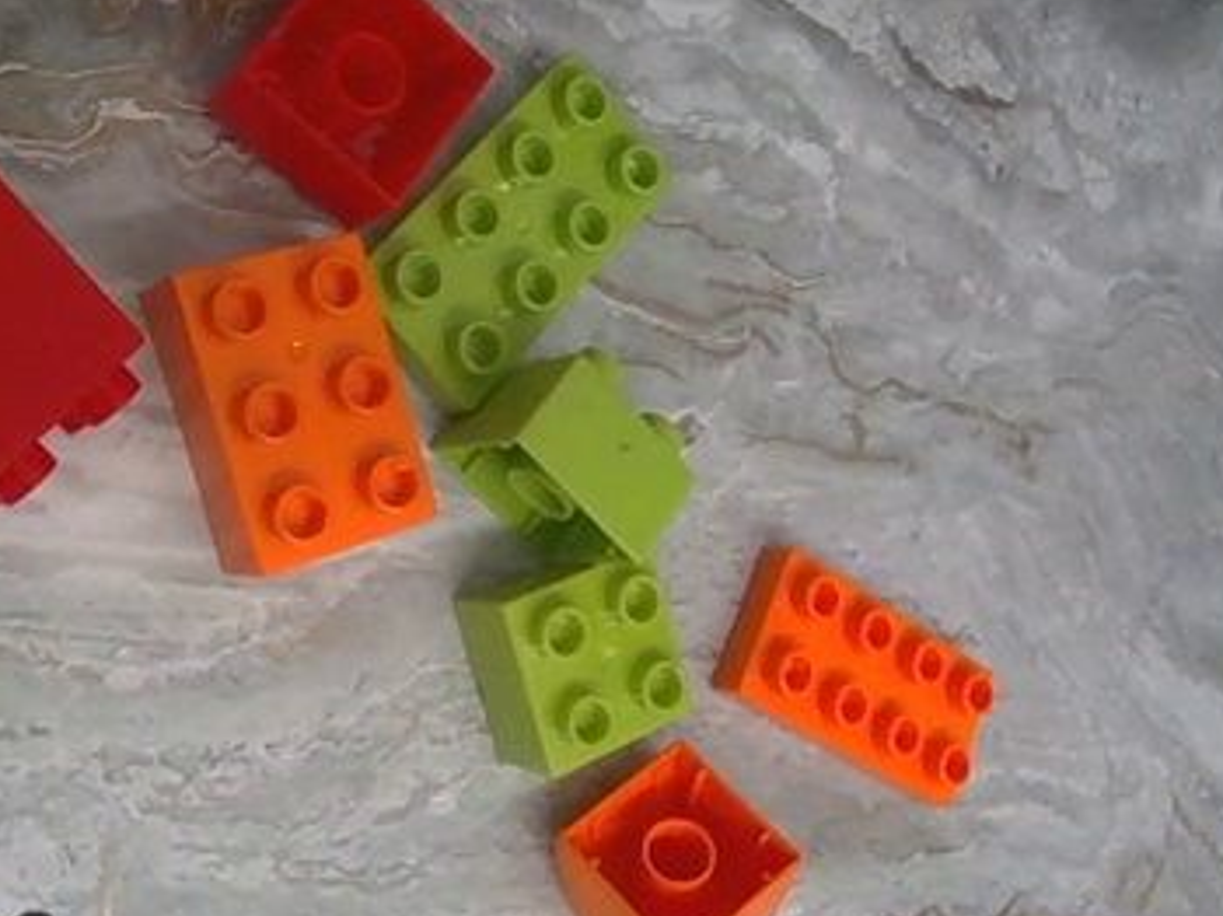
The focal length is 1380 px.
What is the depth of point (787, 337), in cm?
28.4
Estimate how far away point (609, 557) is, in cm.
23.8
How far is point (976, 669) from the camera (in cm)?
29.5
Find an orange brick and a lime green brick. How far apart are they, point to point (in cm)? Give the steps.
Orange brick: at (291, 403), depth ≈ 20.8 cm
Lime green brick: at (476, 270), depth ≈ 23.8 cm
Gap across the image ≈ 3.7 cm
Depth gap = 23.8 - 20.8 = 3.0 cm
Straight-line distance = √(gap across the image² + depth gap²) = √(3.7² + 3.0²) = 4.8 cm
